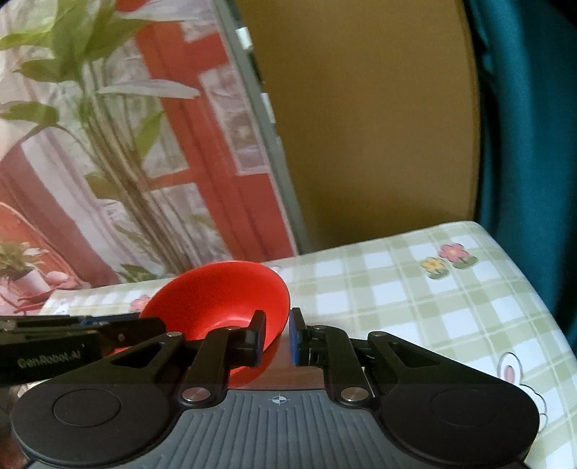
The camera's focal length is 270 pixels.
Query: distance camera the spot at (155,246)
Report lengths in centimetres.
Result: 46
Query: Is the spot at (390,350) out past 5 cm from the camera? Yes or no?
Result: yes
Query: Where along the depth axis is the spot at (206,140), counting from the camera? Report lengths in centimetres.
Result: 33
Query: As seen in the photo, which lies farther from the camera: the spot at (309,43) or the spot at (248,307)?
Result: spot at (309,43)
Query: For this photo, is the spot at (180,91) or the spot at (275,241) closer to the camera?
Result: spot at (180,91)
